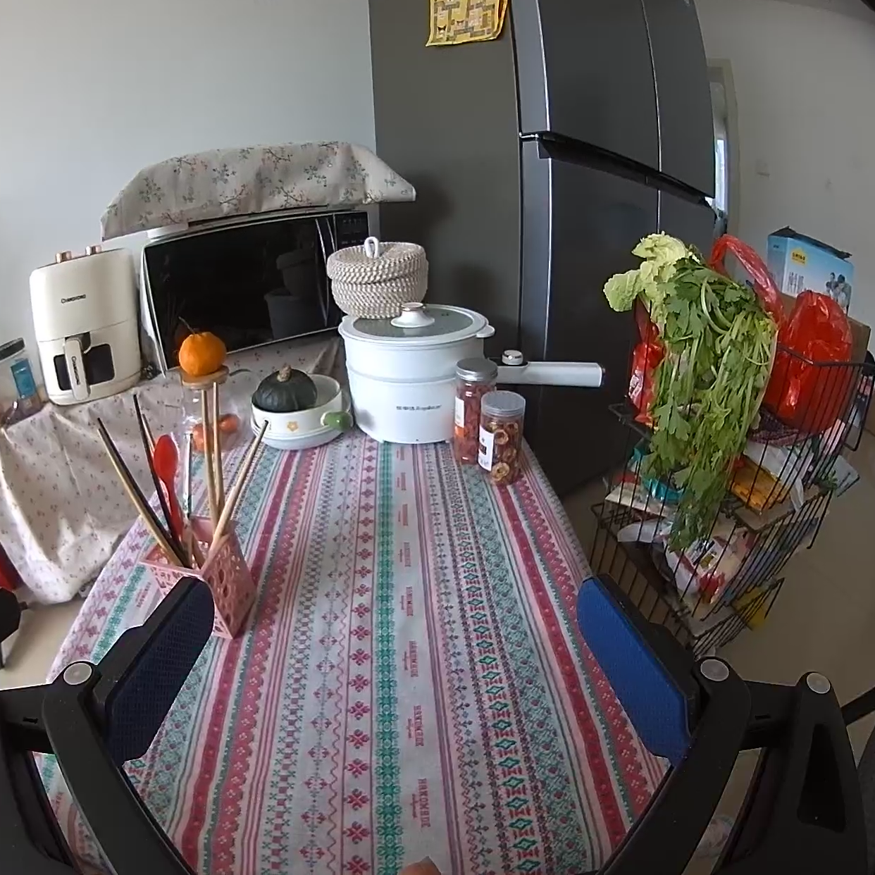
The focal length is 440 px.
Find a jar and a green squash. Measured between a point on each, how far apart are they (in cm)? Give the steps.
Jar: at (502, 408), depth ≈ 53.8 cm
Green squash: at (287, 389), depth ≈ 66.9 cm
Gap in the image plane ≈ 31.0 cm
Depth gap = 66.9 - 53.8 = 13.1 cm
Total distance = √(gap in the image plane² + depth gap²) = √(31.0² + 13.1²) = 33.7 cm
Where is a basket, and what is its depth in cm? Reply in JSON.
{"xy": [373, 278], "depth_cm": 62.8}
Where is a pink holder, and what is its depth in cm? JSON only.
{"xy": [228, 577], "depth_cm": 38.7}
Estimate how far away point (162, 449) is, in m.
0.376
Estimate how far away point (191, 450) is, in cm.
66.8
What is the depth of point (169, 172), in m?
0.548
